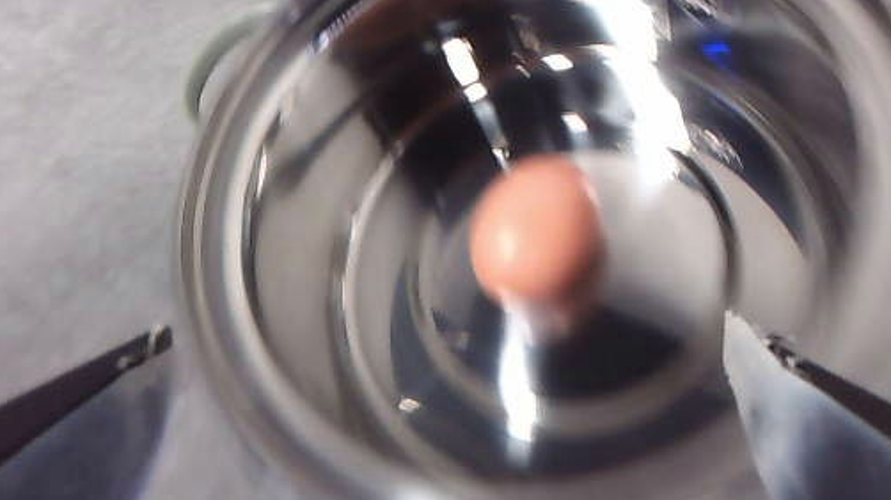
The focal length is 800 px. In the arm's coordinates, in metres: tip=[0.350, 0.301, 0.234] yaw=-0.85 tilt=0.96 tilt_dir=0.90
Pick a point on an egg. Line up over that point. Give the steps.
Egg: at (536, 236)
Going straight down, the gripper lands at: (546, 481)
Error right in the image ≈ -0.003 m
Error up in the image ≈ 0.091 m
Image right, in the arm's axes = (cos(yaw), sin(yaw)) = (cos(-0.85), sin(-0.85)) = (0.660, -0.751)
Image up, in the arm's axes = (-sin(yaw), cos(yaw)) = (0.751, 0.660)
Move = error right × image right + error up × image up = -0.003 × (0.660, -0.751) + 0.091 × (0.751, 0.660) = (0.066, 0.062) m
Target = tip + move = (0.350, 0.301) + (0.066, 0.062) = (0.416, 0.363) m
Length of the move = √(0.066² + 0.062²) = 0.091 m
Lined up before moving (within 0.02 m)? 0.091 ≥ 0.02, so no
